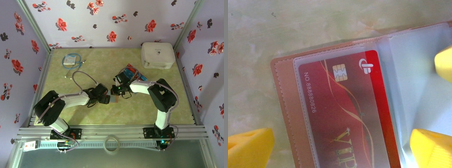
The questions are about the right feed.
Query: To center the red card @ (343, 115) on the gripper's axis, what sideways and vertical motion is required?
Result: Right 0.1 centimetres / up 0.8 centimetres.
